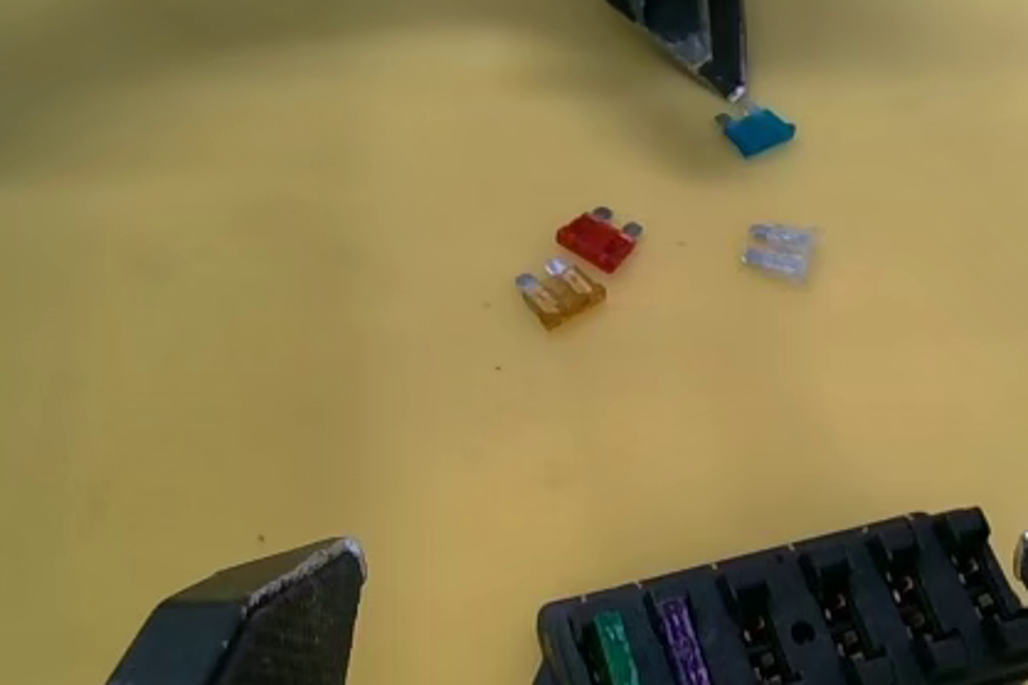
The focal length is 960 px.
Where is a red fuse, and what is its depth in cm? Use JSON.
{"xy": [590, 232], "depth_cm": 25.4}
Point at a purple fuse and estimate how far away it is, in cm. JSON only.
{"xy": [684, 644], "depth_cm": 17.1}
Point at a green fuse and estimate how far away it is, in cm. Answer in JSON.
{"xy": [612, 632], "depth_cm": 17.2}
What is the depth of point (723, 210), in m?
0.265
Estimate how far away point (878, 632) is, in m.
0.182
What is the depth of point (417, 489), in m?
0.220
